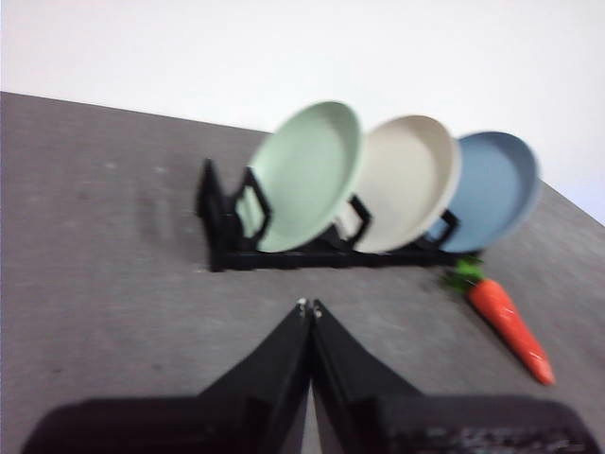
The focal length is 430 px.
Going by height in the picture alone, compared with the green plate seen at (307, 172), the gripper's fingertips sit lower.
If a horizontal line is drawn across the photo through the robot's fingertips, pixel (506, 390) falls below it.
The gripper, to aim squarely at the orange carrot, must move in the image down.
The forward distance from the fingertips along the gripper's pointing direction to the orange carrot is 320 mm.
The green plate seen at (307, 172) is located 415 mm from the end effector's fingertips.
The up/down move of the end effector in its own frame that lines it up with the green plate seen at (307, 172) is 52 mm down.
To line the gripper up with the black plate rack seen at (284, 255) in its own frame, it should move 30 mm left and 136 mm down.
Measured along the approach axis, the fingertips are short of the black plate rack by 346 mm.
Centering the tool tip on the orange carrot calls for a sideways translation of 234 mm right.
